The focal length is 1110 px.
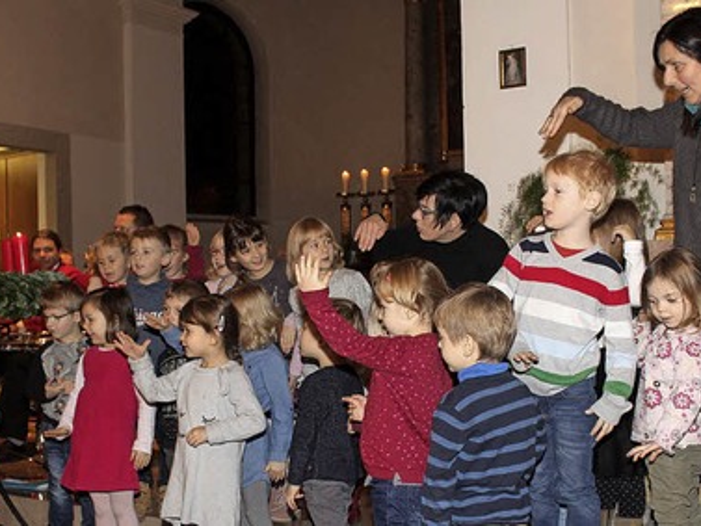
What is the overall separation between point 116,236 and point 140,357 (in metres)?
1.40

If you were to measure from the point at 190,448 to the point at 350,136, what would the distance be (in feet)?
43.9

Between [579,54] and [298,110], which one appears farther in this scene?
[298,110]

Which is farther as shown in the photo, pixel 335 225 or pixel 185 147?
pixel 335 225

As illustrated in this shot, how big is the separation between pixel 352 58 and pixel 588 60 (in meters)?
11.5

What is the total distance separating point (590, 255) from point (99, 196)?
9.41m

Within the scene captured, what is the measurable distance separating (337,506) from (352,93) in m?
13.7

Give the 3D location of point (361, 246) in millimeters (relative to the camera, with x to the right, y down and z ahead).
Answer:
(50, -76, 5044)

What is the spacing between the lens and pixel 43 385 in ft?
17.7

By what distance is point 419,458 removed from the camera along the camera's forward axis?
3.80 m

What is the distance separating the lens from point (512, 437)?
3.38 m

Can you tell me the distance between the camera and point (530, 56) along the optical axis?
21.3 ft

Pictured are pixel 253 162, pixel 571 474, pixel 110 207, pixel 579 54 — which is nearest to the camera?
pixel 571 474

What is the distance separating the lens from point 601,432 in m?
3.73

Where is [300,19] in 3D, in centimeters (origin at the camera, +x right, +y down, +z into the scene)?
(-79, -384, 1751)

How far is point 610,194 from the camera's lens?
3800 mm

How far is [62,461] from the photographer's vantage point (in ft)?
16.8

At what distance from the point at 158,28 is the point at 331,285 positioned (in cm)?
915

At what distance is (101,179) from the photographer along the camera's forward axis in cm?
1250

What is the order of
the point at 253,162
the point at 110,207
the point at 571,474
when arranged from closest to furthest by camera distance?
the point at 571,474
the point at 110,207
the point at 253,162

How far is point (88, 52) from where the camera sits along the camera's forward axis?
40.5ft

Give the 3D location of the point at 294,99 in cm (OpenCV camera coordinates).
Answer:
(-88, -257, 1739)
